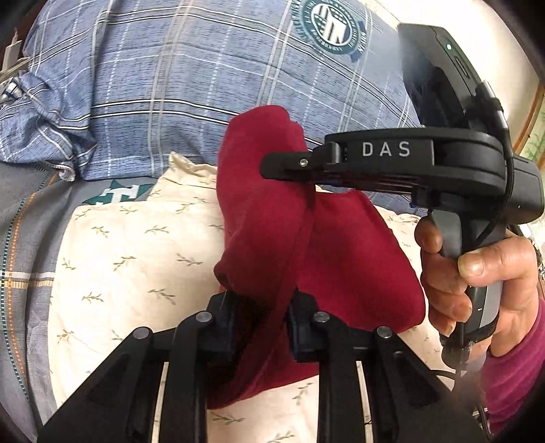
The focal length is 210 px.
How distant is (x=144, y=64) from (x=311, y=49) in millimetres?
240

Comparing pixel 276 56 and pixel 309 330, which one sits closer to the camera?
pixel 309 330

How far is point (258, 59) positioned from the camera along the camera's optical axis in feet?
0.729

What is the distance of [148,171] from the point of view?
0.261 metres

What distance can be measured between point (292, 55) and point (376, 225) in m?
0.294

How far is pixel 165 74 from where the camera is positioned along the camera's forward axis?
0.195 meters

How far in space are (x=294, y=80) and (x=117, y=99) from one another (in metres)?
0.249

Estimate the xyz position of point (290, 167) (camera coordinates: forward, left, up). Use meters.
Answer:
(0.111, -0.015, 0.031)

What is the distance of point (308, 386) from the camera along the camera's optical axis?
139 mm

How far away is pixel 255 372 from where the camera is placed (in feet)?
0.301

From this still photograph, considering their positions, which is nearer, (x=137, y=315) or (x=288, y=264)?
(x=288, y=264)

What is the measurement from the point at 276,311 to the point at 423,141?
93 mm

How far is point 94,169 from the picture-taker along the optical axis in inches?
8.82

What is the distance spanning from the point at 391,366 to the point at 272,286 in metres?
0.065

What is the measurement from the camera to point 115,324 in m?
0.124

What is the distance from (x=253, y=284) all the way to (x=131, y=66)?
0.970 feet

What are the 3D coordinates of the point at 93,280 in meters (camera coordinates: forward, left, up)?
(0.139, 0.154, -0.052)

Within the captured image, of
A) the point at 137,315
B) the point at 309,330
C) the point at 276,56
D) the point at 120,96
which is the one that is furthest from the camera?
the point at 276,56

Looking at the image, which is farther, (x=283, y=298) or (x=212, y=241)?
(x=212, y=241)

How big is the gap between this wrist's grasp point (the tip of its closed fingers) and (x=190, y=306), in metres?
0.076

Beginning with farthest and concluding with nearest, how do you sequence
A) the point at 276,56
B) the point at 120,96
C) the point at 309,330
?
the point at 276,56
the point at 120,96
the point at 309,330

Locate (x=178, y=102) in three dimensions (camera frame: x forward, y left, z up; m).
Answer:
(0.218, 0.107, 0.153)

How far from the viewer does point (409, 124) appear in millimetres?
345

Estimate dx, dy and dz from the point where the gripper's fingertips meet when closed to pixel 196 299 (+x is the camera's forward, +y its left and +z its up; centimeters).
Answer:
(3.4, 5.7, -3.1)

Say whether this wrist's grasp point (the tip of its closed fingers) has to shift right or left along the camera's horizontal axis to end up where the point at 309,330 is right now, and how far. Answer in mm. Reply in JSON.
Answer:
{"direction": "right", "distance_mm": 19}

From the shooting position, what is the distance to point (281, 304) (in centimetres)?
9.5

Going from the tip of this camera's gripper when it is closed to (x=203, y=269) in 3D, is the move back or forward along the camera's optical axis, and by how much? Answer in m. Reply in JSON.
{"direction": "forward", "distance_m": 0.058}
